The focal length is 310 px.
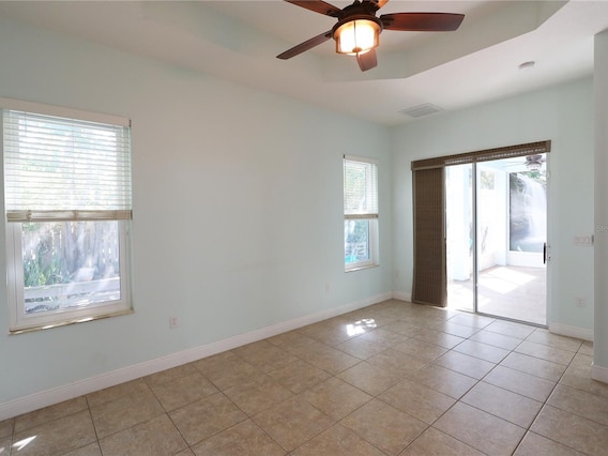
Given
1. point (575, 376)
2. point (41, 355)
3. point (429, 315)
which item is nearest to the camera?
point (41, 355)

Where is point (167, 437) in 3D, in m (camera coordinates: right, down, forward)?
(-0.88, 1.35, 1.99)

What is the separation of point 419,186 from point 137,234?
399cm

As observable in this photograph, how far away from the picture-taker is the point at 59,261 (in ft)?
7.93

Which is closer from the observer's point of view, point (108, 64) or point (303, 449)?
point (303, 449)

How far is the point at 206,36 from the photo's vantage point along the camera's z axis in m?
2.52

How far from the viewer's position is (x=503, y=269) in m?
6.54

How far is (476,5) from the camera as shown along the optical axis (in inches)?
103

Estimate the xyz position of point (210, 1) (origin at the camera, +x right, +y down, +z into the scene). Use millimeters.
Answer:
(-744, -1789, 2455)

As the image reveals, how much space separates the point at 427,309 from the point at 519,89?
9.96 feet

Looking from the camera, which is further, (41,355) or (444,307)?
(444,307)

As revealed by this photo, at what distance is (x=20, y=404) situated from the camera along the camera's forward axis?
2.19 metres

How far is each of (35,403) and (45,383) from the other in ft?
0.43

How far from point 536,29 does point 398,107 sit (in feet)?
6.01

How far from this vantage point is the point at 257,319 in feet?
11.7

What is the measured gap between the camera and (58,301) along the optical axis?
7.91 feet

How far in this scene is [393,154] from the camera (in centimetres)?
525

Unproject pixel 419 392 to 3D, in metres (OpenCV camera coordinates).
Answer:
(0.90, 1.29, 2.50)

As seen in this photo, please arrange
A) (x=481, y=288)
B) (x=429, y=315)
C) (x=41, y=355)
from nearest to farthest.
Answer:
(x=41, y=355)
(x=429, y=315)
(x=481, y=288)

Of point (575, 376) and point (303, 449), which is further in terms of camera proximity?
point (575, 376)

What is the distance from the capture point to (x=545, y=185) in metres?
3.84

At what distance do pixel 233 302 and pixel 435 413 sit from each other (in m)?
2.08

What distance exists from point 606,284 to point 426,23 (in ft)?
8.34
